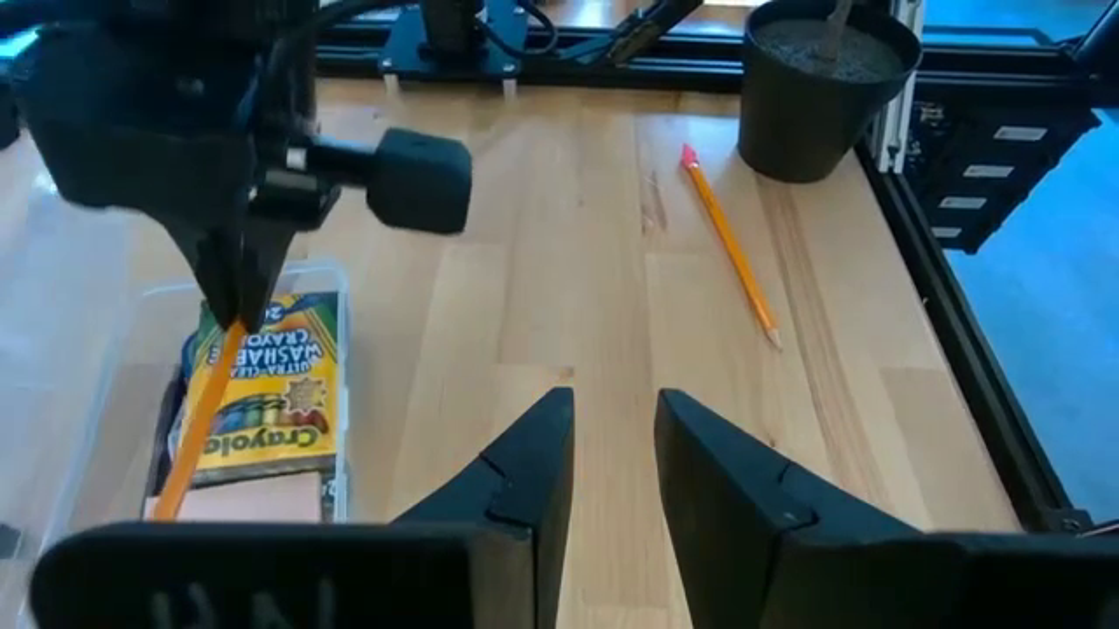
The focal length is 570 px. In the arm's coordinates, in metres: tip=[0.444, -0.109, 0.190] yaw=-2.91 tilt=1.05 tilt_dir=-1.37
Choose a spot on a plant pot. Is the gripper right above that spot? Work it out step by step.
Plant pot: at (827, 88)
Spot straight below the gripper: below the image
Gap right in the image ≈ 0.167 m
Gap up in the image ≈ 0.297 m
Image right, in the arm's axes = (cos(yaw), sin(yaw)) = (cos(-2.91), sin(-2.91)) = (-0.973, -0.230)
Image up, in the arm's axes = (-sin(yaw), cos(yaw)) = (0.230, -0.973)
Move = gap right × image right + gap up × image up = 0.167 × (-0.973, -0.230) + 0.297 × (0.230, -0.973) = (-0.094, -0.327) m
Goal = tip + move = (0.444, -0.109) + (-0.094, -0.327) = (0.350, -0.436) m
Length of the move = √((-0.094)² + (-0.327)²) = 0.340 m
Lined up (within 0.02 m)? 0.340 ≥ 0.02, so no
